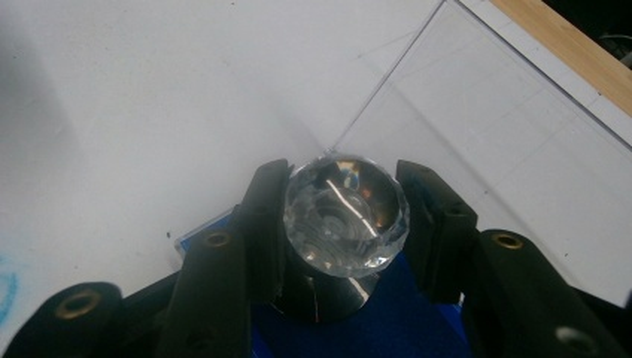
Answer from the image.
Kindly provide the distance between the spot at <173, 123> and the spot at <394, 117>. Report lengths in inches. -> 5.1 in.
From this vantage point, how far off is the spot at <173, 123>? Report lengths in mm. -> 173 mm.
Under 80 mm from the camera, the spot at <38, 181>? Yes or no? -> No.
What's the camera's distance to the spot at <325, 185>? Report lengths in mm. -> 92 mm.
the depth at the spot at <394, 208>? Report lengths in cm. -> 9.0 cm.
